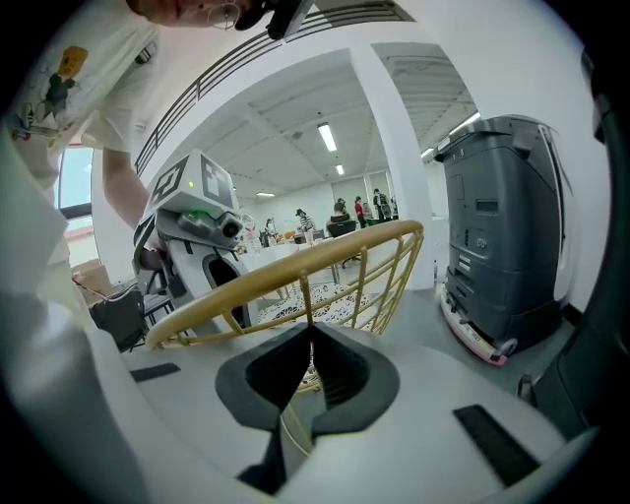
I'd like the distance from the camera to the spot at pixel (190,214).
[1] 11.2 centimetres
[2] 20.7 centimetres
[1]
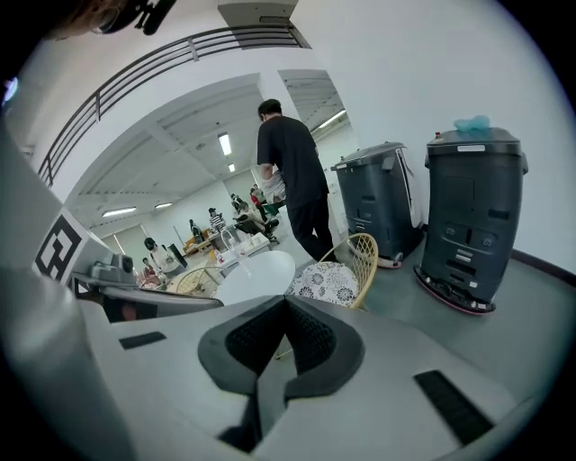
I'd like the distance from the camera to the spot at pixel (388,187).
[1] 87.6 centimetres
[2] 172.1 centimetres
[1]
